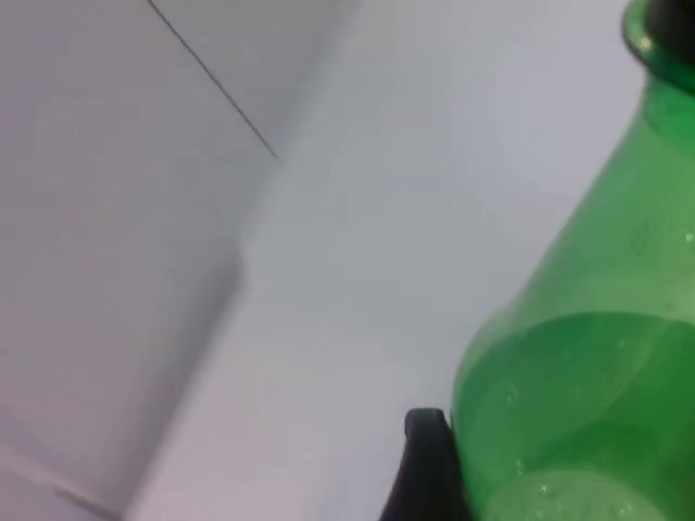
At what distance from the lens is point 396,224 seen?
2.076 feet

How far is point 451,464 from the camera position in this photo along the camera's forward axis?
9.5 centimetres

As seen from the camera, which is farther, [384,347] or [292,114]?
[292,114]

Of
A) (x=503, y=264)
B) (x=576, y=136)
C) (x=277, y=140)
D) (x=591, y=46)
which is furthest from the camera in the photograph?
(x=277, y=140)

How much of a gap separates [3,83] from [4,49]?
0.084ft

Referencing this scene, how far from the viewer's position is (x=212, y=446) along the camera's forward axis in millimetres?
591

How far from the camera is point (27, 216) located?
0.532m

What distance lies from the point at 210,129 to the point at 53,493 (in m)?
0.367

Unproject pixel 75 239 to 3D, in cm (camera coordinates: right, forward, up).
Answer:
(-23.4, 56.7, 2.8)

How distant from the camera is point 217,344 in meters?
0.663

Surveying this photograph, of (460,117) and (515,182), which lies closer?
(515,182)

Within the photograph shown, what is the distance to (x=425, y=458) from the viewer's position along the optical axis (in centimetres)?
9.6

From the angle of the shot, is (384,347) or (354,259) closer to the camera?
(384,347)

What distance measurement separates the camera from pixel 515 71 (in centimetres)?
66.6

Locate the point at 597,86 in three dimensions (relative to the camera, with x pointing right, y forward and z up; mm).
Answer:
(220, 602, 167)

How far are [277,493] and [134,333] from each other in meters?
0.206

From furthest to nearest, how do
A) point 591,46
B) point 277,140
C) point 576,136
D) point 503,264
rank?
point 277,140 → point 591,46 → point 576,136 → point 503,264

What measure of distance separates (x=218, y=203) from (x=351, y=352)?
9.18 inches

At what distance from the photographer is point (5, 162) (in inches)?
20.30

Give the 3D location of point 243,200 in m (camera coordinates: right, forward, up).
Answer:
(-0.118, 0.727, 0.079)

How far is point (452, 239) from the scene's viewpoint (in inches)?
23.20

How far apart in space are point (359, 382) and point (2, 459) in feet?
0.943

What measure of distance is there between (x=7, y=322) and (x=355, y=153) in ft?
1.235
